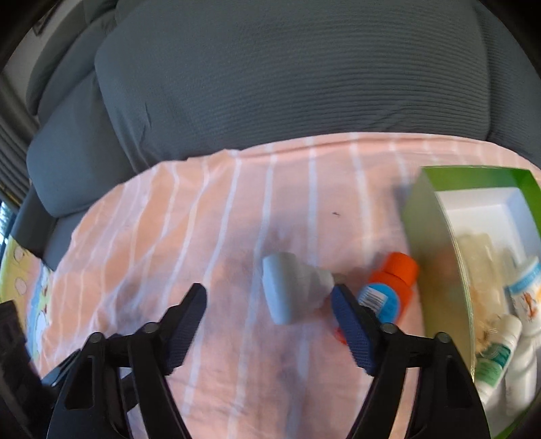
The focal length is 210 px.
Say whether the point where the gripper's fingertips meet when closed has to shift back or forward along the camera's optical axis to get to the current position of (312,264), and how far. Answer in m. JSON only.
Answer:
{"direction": "forward", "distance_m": 0.058}

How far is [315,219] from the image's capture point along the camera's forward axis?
20.4 centimetres

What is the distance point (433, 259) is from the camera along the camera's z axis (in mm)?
114

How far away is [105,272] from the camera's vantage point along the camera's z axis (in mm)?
254

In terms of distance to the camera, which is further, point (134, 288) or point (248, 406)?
point (134, 288)

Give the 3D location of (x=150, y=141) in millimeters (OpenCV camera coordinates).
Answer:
(-204, -154, 297)

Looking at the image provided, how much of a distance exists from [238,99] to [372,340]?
275 mm

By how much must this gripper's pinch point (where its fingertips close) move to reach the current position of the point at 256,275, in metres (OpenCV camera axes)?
(-0.014, 0.008, 0.073)

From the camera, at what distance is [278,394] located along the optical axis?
0.139 metres

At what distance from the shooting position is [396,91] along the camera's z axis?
17.4cm

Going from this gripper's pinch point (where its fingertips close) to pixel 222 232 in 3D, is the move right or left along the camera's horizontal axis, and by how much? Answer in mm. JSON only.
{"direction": "left", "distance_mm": 56}

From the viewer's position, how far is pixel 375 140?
214 millimetres

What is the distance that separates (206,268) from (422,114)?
332 millimetres

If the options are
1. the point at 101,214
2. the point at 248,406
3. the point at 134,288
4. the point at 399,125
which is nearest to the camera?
the point at 248,406

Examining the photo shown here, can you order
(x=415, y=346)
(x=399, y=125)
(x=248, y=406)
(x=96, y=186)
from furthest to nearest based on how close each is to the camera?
(x=96, y=186)
(x=399, y=125)
(x=248, y=406)
(x=415, y=346)

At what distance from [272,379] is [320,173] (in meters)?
0.215

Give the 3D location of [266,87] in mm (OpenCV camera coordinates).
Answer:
(-3, -172, 210)

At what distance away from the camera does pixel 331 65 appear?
172 mm

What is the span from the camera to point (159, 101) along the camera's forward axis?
241 millimetres

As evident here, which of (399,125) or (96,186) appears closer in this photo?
(399,125)

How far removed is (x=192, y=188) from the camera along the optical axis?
0.298 metres

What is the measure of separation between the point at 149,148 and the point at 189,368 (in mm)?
347

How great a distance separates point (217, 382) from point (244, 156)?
28.4 cm

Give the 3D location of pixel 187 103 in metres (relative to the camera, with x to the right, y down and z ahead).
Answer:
(-0.115, -0.178, 0.240)

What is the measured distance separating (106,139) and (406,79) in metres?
0.527

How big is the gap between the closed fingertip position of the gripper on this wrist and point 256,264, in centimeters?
8.0

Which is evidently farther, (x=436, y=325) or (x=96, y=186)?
(x=96, y=186)
